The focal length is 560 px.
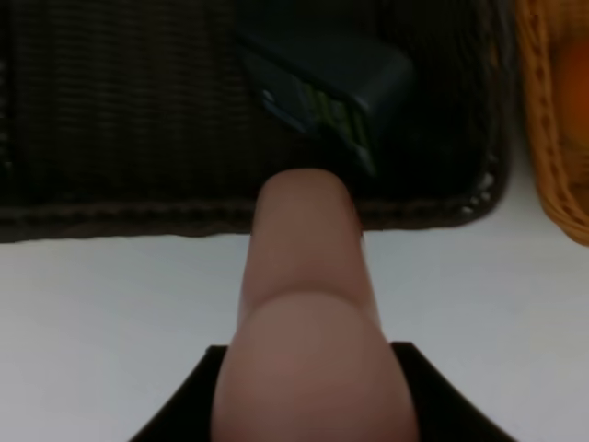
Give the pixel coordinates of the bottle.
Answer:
[307,277]

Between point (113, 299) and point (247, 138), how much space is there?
120 mm

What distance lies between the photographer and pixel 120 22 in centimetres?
32.7

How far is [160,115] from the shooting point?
0.326 m

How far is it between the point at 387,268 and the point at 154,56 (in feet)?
0.608

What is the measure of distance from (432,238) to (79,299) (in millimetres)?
208

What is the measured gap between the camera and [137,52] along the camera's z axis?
1.071 feet

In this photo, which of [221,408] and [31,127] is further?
[31,127]

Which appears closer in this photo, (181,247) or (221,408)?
(221,408)

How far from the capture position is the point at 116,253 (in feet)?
1.051

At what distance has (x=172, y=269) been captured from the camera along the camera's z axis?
1.061 ft

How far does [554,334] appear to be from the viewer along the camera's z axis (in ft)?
1.126

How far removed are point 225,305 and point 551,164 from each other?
7.79 inches

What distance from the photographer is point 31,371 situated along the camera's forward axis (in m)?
0.315

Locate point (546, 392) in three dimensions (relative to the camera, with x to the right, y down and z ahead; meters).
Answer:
(0.150, 0.102, 0.342)

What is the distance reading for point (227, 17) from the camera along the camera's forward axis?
0.332 m

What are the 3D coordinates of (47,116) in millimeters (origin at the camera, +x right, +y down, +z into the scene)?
(-143, -61, 319)

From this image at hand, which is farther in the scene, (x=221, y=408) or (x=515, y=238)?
(x=515, y=238)
